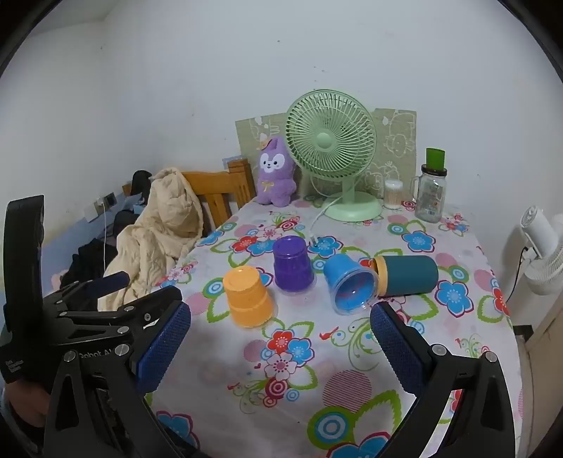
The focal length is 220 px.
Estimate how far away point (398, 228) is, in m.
0.47
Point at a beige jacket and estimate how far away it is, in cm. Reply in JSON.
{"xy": [167, 231], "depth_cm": 81.5}
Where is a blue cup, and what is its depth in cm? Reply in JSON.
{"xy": [352, 283], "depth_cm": 32.6}
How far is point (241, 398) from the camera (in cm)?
21.2
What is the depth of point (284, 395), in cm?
21.1
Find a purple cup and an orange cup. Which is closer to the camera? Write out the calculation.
Purple cup: at (294, 276), depth ≈ 33.7 cm
Orange cup: at (251, 304), depth ≈ 28.3 cm
Depths: 28.3 < 33.7
Closer to the camera: orange cup
